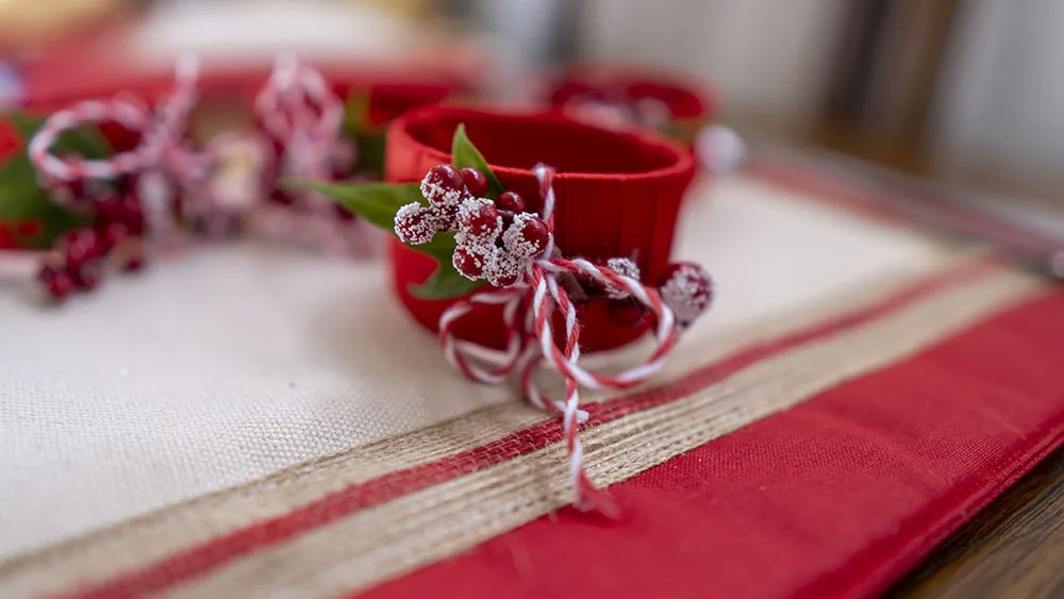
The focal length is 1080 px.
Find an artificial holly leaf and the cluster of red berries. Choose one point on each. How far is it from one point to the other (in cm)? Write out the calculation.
Artificial holly leaf: at (410, 193), depth: about 17.4 cm
Cluster of red berries: at (475, 225), depth: about 15.9 cm
Gap in the image plane: about 1.3 cm
Depth gap = 17.4 - 15.9 = 1.5 cm
Total distance = sqrt(gap in the image plane^2 + depth gap^2) = sqrt(1.3^2 + 1.5^2) = 2.0 cm
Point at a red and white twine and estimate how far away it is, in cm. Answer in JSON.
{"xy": [542, 340], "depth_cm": 16.1}
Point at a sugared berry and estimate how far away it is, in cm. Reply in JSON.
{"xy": [686, 290], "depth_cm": 17.6}
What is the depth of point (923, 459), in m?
0.166
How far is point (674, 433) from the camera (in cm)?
17.3
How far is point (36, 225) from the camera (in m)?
0.211
